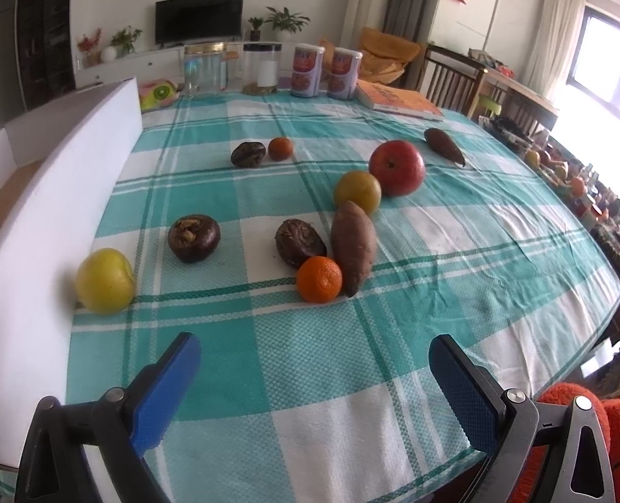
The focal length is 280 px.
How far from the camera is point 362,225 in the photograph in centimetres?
22.4

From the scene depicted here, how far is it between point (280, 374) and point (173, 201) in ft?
0.68

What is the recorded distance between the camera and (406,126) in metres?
0.51

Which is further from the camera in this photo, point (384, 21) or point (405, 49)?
point (384, 21)

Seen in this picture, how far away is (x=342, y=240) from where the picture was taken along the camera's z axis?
220 mm

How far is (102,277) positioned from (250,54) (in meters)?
0.53

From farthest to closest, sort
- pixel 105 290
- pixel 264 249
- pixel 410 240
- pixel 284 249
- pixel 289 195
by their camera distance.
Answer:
pixel 289 195 → pixel 410 240 → pixel 264 249 → pixel 284 249 → pixel 105 290

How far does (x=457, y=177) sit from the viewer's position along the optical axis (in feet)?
1.27

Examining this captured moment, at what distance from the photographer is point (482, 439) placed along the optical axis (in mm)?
59

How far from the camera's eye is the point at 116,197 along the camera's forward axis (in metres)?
0.26

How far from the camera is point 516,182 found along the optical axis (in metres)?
0.44

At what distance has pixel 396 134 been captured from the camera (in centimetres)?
46.1

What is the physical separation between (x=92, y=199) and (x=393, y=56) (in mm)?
2423

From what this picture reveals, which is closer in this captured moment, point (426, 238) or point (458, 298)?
point (458, 298)

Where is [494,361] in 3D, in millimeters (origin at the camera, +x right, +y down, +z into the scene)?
(157, 93, 186)

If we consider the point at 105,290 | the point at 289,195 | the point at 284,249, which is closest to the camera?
the point at 105,290

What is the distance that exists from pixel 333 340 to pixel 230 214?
6.08 inches

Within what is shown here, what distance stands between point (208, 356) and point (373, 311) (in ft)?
0.41

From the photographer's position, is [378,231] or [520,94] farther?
[520,94]

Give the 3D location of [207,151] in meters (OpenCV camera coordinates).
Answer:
(-0.137, -0.134, 0.340)

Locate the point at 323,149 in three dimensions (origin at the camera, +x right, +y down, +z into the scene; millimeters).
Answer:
(18, -144, 375)

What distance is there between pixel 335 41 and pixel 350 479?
3.17 metres

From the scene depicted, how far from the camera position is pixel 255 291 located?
0.21 m
